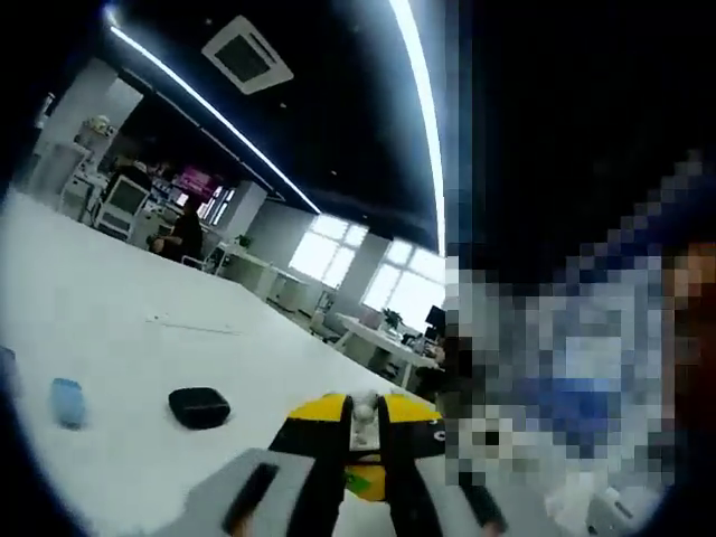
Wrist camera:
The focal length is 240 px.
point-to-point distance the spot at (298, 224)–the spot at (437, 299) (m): 4.1
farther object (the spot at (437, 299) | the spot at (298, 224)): spot at (298, 224)
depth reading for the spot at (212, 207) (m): 5.9
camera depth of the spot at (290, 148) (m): 3.3
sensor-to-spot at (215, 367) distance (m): 0.4
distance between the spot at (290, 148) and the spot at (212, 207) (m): 4.3
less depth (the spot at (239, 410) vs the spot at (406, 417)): spot at (406, 417)
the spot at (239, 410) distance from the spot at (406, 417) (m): 0.3
